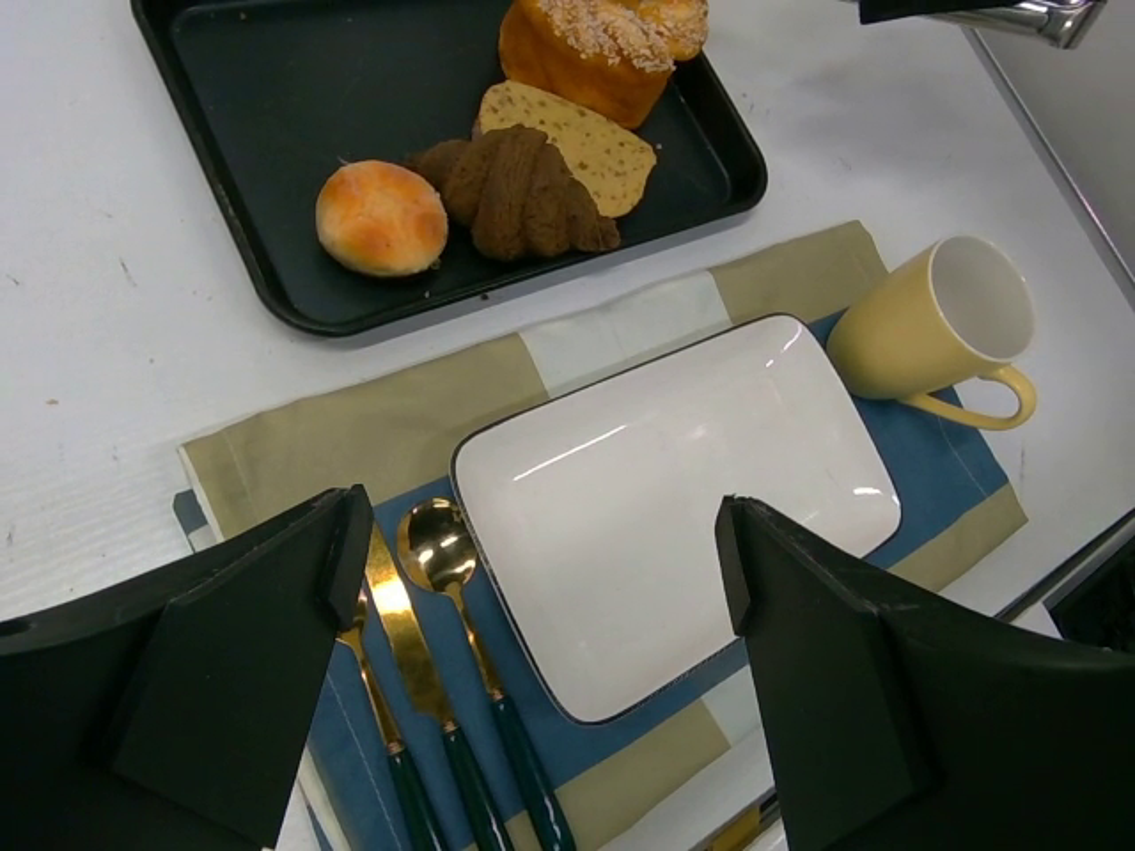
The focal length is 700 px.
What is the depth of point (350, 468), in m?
0.341
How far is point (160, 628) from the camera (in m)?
0.079
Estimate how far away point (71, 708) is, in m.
0.065
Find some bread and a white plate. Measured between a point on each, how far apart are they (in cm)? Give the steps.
Bread: at (380, 217), depth ~ 35.4 cm
White plate: at (593, 491), depth ~ 36.7 cm
Gap across the image ~ 17.8 cm
Depth gap = 36.7 - 35.4 = 1.3 cm
Straight-line distance = sqrt(gap across the image**2 + depth gap**2) = sqrt(17.8**2 + 1.3**2) = 17.8 cm
